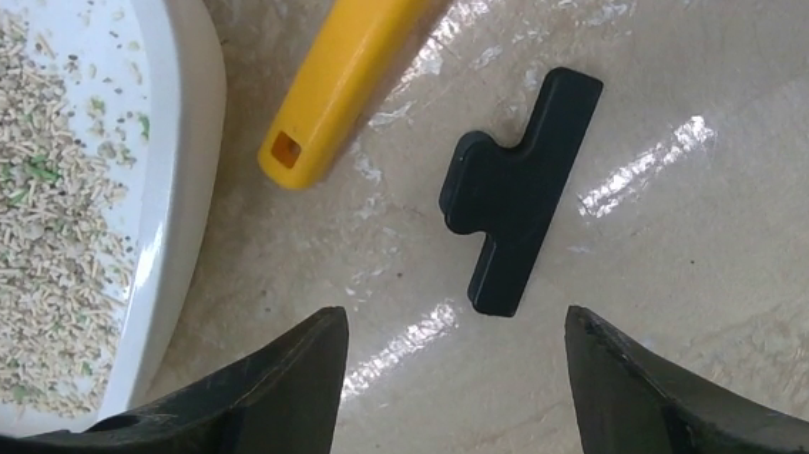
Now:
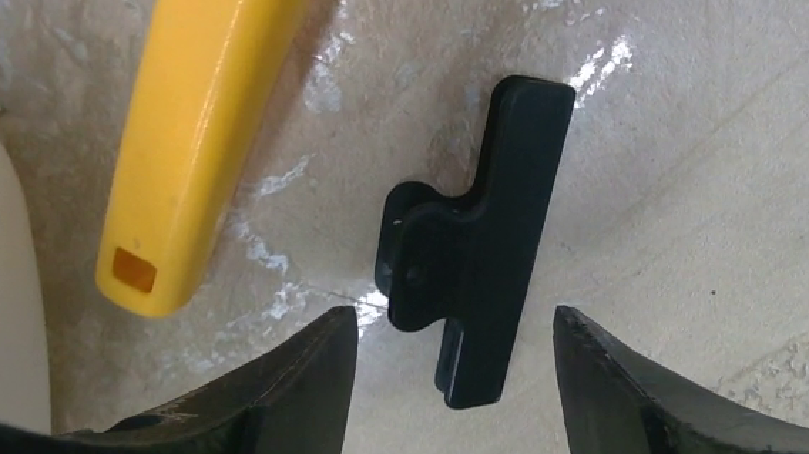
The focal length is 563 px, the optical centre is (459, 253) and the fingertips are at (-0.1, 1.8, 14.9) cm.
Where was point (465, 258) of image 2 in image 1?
[506, 189]
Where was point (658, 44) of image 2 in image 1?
[667, 62]
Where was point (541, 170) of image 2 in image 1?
[571, 138]
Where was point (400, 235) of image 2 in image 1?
[463, 168]
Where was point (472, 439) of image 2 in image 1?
[487, 347]
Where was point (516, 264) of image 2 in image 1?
[542, 206]
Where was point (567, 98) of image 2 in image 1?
[597, 89]
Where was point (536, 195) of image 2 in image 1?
[564, 156]
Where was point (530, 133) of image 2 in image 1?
[566, 107]
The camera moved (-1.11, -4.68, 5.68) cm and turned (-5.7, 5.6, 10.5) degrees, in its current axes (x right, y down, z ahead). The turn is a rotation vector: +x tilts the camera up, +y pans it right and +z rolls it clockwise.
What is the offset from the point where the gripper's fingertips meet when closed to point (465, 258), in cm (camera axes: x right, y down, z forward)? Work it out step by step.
Same point in image 1: (506, 189)
Lens distortion: small
Without the rotation = (506, 189) rotated by (5.7, -5.6, -10.5) degrees = (434, 129)
Shift in y = 129 - 258 = -129 px
Pixels from centre = 129 - 253 = -124 px
Depth = (focal length * move down - pixels from centre * move ahead) / shift = (563 * (-4.68) - (-124) * 5.68) / (-129) = (-2634.84 - (-704.32)) / (-129) = -1930.52 / (-129) = 15.0 cm
Right of the camera = (x - centre x) * depth / focal length = (465 - 459) * 15.0 / 563 = 0.2 cm
Down from the camera = (y - centre y) * depth / focal length = (258 - 253) * 15.0 / 563 = 0.1 cm
From the fingertips = (right, down, depth) - fingertips = (0.2, 0.1, 15.0) - (-0.1, 1.8, 14.9) = (0.3, -1.7, 0.1) cm
Would the fingertips close on that exact spot? maybe
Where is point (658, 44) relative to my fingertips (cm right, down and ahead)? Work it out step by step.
Same point in image 1: (667, 62)
Lens distortion: small
Without the rotation = (667, 62) rotated by (5.7, -5.6, -10.5) degrees = (571, -27)
Shift in x = 571 - 658 = -87 px
Pixels from centre = 571 - 459 = 112 px
Depth = (focal length * move right - pixels from centre * move ahead) / shift = (563 * (-1.11) - 112 * 5.68) / (-87) = (-624.93 - 636.16) / (-87) = -1261.09 / (-87) = 14.5 cm
Right of the camera = (x - centre x) * depth / focal length = (658 - 459) * 14.5 / 563 = 5.1 cm
Down from the camera = (y - centre y) * depth / focal length = (44 - 253) * 14.5 / 563 = -5.4 cm
From the fingertips = (right, down, depth) - fingertips = (5.1, -5.4, 14.5) - (-0.1, 1.8, 14.9) = (5.2, -7.2, -0.4) cm
Would the fingertips close on that exact spot? no
